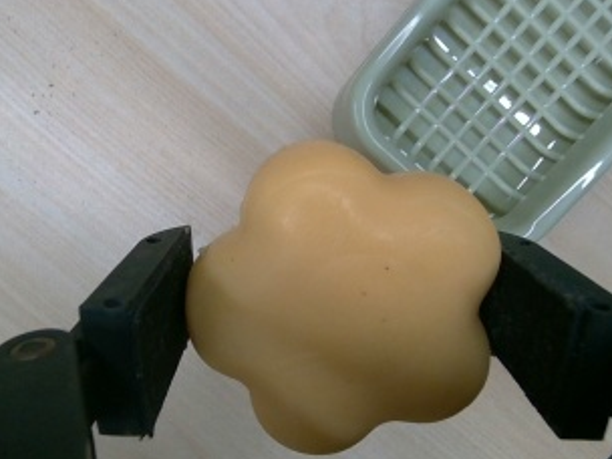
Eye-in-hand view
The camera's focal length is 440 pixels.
1. Can the camera see the soap right now? Return a boolean.
true
